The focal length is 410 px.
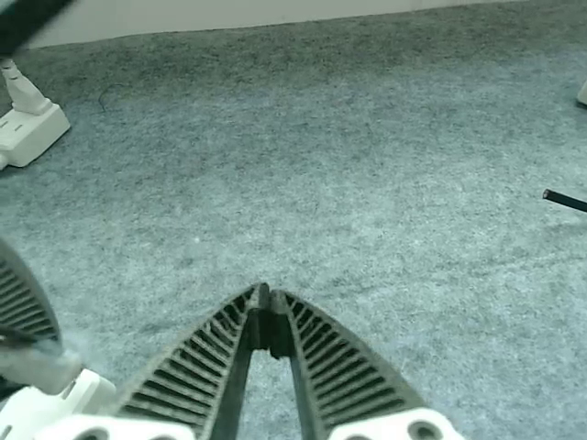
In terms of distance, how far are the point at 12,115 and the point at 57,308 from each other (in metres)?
0.156

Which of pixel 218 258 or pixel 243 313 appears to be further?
pixel 218 258

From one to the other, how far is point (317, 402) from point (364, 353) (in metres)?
0.016

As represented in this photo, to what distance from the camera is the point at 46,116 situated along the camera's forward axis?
0.281m

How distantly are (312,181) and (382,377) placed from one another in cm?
18.6

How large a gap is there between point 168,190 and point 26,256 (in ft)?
0.276

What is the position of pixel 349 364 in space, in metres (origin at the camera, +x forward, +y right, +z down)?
(0.088, 0.010, 0.031)

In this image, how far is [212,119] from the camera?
1.006 ft

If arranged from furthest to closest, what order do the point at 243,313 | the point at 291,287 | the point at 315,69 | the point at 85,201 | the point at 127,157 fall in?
the point at 315,69
the point at 127,157
the point at 85,201
the point at 291,287
the point at 243,313

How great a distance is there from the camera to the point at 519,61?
0.353 metres

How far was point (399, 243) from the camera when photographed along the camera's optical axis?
22.9 cm

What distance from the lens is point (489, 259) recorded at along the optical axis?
221mm

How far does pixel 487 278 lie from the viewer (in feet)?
0.702

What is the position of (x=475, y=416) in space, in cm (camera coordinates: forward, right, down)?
(17.1, 7.0, 8.1)

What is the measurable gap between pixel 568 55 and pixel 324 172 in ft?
0.862

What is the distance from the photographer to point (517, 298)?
20.6 cm

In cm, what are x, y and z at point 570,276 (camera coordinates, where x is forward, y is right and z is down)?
(21.4, 13.7, 2.9)

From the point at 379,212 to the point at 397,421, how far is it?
0.177m

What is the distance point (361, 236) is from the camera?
0.232 m

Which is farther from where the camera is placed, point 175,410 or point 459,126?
point 459,126

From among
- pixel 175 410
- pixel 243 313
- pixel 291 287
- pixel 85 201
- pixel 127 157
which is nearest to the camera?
pixel 175 410

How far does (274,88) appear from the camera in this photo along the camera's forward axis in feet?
1.090

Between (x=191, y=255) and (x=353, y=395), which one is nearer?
(x=353, y=395)
